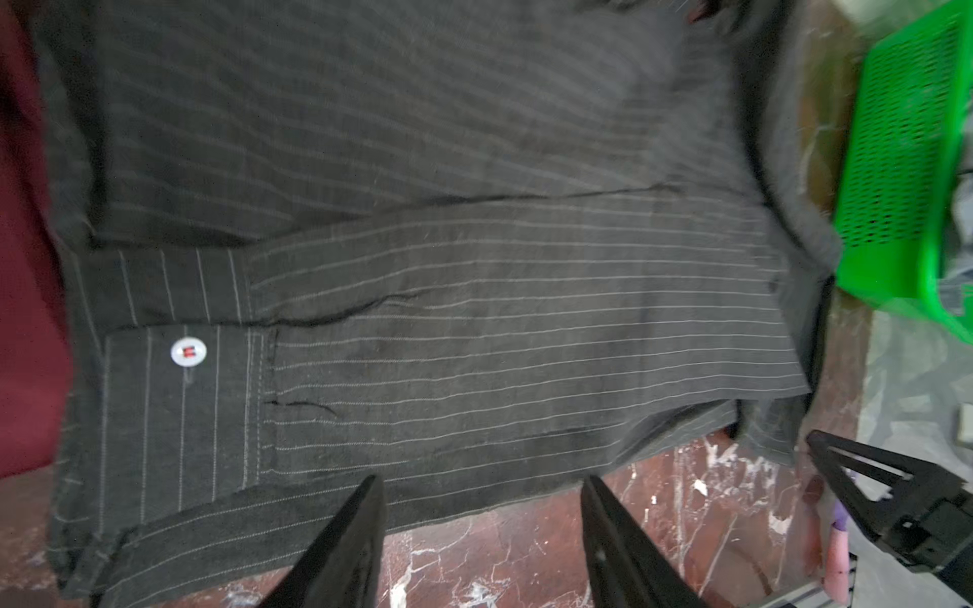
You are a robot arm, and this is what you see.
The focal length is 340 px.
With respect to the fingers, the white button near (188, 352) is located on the left.
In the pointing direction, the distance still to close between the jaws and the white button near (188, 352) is 63 mm.
